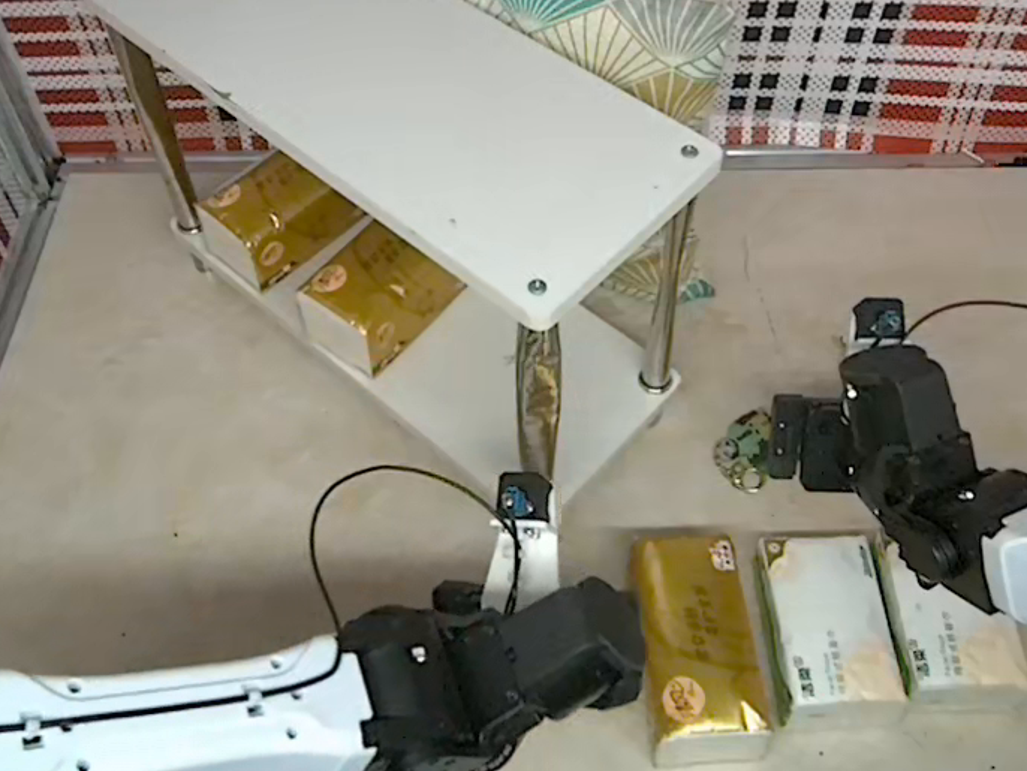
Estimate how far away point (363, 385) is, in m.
0.973
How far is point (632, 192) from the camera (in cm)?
73.9
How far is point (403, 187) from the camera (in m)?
0.736
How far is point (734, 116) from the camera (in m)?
1.271
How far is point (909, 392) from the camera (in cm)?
68.4
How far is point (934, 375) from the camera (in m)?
0.690
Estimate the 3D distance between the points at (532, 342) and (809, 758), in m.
0.404
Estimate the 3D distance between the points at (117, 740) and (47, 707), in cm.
3.2
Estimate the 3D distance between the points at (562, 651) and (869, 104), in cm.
85.8
